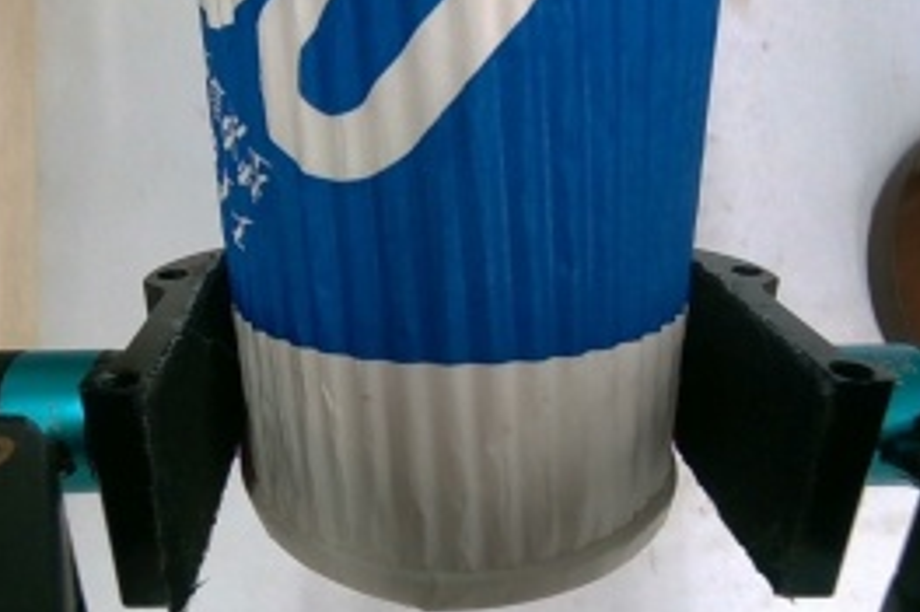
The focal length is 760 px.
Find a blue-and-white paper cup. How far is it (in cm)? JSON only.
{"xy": [460, 68], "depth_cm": 6.3}
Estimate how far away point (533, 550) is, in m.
0.082
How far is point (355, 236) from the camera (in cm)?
7.1
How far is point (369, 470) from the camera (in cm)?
8.0
